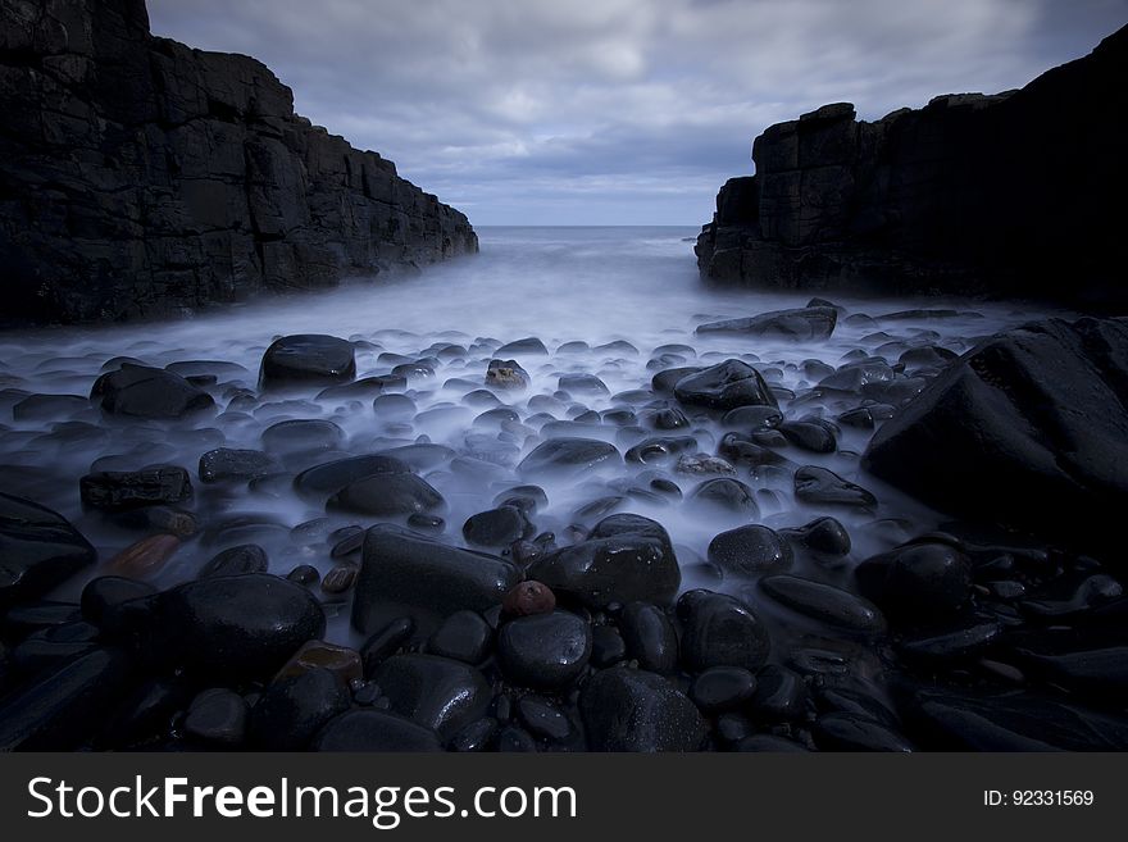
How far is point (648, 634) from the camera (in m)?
1.573
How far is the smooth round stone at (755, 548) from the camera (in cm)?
197.7
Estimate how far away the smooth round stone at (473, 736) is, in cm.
129.8
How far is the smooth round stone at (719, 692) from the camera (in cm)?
140.5
